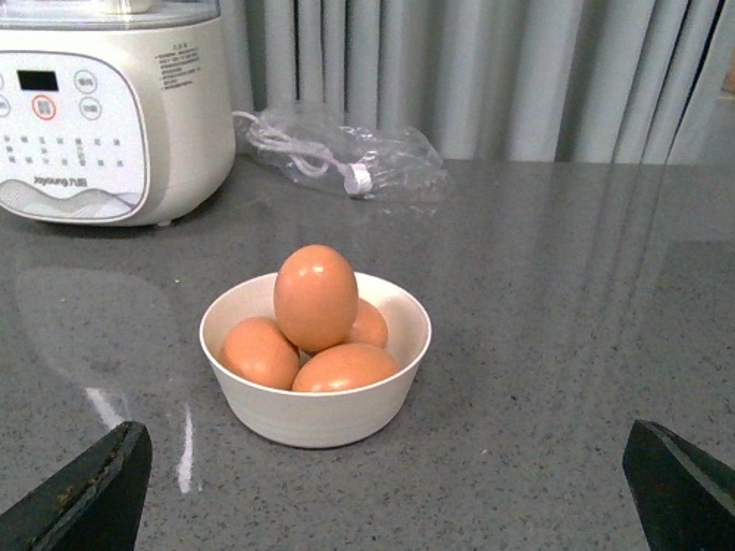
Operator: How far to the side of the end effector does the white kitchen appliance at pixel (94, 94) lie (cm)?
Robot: Left 18.0 cm
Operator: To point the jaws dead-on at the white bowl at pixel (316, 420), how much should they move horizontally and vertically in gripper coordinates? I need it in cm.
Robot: Left 1.4 cm, down 10.9 cm
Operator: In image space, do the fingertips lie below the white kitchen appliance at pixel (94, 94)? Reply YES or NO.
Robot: YES
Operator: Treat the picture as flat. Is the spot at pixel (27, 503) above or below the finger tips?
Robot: Below
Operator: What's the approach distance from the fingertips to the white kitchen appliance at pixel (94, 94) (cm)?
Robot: About 36.8 cm
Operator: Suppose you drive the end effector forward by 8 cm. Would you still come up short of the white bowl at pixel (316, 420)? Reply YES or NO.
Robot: YES
